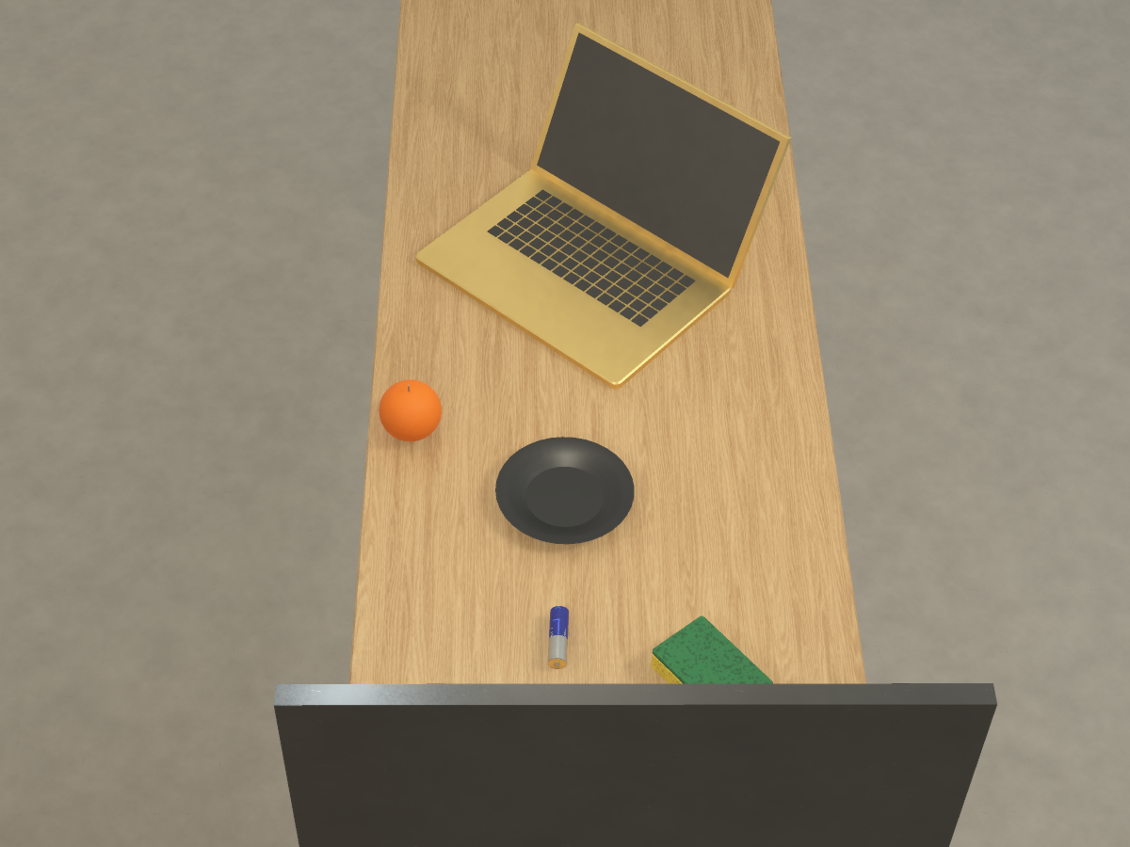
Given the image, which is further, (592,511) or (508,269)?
(508,269)

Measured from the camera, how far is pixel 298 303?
3703mm

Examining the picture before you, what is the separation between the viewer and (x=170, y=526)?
131.22 inches

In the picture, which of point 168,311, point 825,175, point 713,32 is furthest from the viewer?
point 825,175

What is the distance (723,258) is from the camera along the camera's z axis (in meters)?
2.437

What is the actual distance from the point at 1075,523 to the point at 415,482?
1.574 metres

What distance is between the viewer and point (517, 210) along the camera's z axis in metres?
2.531

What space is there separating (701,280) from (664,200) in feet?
0.386

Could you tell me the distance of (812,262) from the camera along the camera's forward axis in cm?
380.4

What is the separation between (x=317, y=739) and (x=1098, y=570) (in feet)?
6.831

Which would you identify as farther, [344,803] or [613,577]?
[613,577]

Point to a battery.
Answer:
(557, 637)

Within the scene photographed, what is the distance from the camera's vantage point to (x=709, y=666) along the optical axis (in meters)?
2.030

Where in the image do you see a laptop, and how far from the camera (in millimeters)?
(618, 214), 2520 millimeters

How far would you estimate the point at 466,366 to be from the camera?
2358mm

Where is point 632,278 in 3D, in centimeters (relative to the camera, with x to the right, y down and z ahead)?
(8.7, -18.8, 244.9)

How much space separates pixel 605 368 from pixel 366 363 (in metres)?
1.327

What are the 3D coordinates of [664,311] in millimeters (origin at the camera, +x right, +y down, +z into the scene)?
(126, -142, 2410)

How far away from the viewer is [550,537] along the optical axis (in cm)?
216.3
